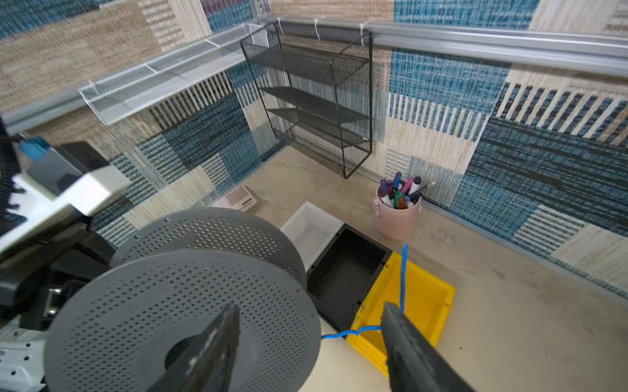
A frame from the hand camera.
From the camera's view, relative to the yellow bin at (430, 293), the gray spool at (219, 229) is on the left.
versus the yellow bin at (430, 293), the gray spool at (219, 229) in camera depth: closer
